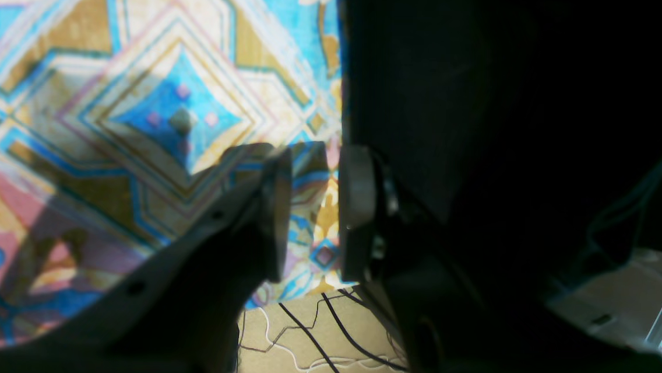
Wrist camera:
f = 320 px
Which is the more faraway one, the surface at (321, 232) or the surface at (271, 37)?
The surface at (321, 232).
Report the depth value at the surface at (253, 55).
0.112 meters.
Guess how far the surface at (11, 86) is from the lens.
0.086 meters.
